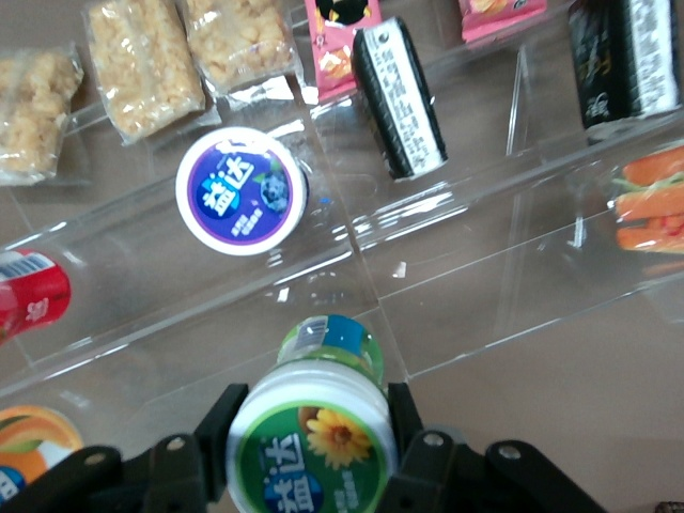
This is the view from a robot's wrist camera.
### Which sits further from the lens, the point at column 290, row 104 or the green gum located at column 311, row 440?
the point at column 290, row 104

